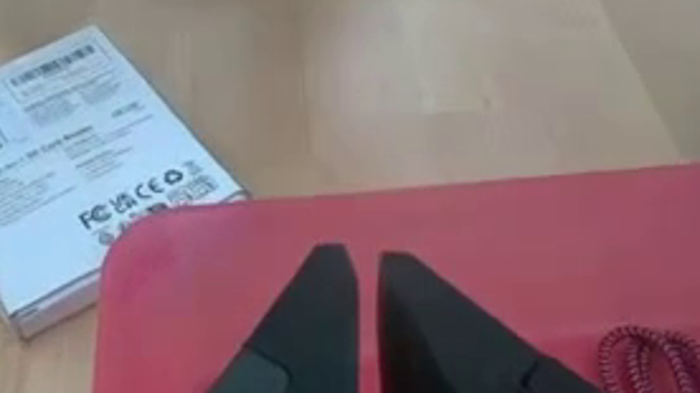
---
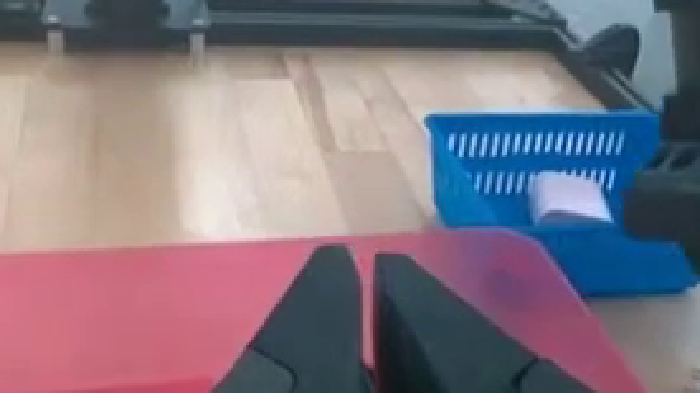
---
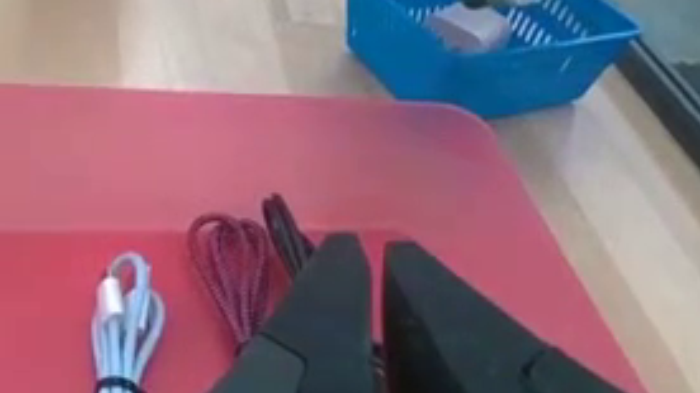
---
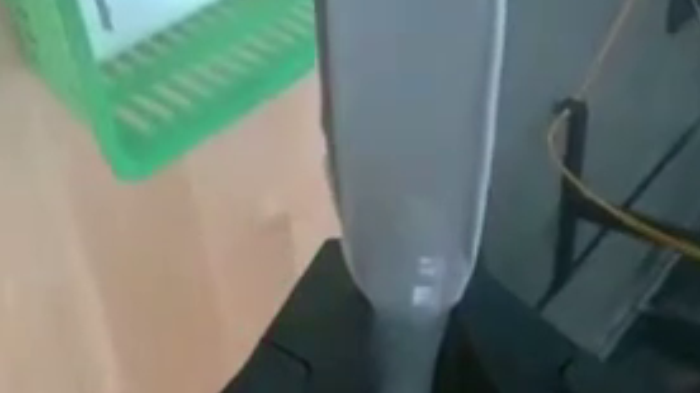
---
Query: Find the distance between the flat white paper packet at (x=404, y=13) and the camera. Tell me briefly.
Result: About 2.6 inches from the camera.
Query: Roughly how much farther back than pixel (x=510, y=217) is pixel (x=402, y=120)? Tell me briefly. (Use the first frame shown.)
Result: Something like 4.2 inches.
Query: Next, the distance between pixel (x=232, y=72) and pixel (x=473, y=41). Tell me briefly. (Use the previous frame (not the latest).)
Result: Roughly 5.7 inches.
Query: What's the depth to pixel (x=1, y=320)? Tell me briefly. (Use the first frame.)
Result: Roughly 10.3 inches.
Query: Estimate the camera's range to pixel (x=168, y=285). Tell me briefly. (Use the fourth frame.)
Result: Depth: 12.3 inches.
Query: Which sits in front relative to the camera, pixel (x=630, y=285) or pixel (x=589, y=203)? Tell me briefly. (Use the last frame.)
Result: Pixel (x=589, y=203) is the nearer one.
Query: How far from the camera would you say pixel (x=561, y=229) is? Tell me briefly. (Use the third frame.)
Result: 16.7 inches.
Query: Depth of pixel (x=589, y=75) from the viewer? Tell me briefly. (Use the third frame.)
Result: It's 19.8 inches away.
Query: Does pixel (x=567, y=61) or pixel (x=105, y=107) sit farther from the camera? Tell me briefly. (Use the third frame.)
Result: That would be pixel (x=567, y=61).
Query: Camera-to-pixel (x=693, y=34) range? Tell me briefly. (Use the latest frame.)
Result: Somewhere near 133.1 inches.
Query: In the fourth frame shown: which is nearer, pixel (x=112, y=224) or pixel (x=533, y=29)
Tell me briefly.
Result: Pixel (x=112, y=224) is the nearer one.
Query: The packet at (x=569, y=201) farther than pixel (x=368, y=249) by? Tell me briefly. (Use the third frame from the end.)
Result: Just about 4.5 inches.
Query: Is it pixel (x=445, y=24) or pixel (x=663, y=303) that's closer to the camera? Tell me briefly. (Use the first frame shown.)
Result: Closer: pixel (x=663, y=303)
